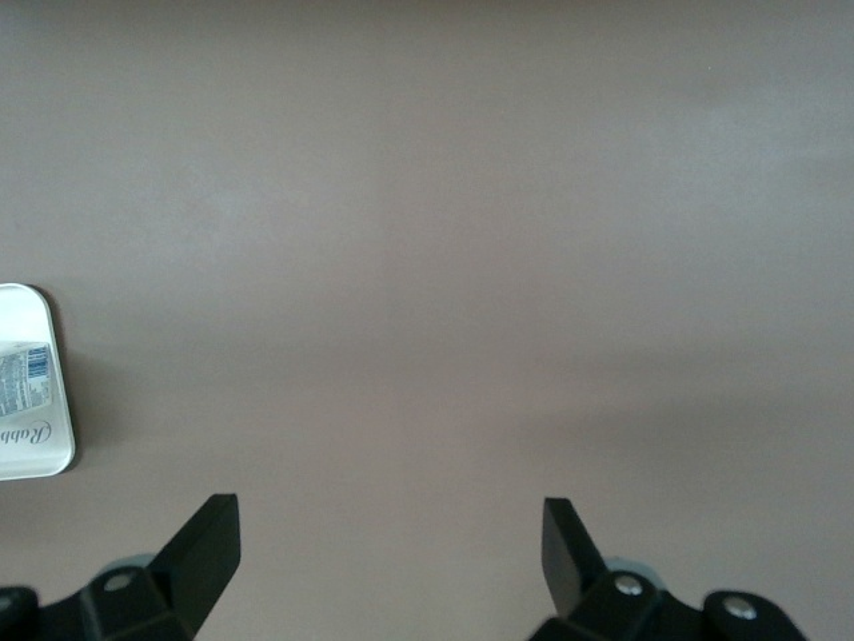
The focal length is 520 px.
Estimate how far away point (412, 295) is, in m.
0.565
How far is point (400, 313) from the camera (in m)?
0.568
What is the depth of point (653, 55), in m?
0.531
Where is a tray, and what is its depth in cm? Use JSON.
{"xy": [32, 454], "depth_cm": 58.3}
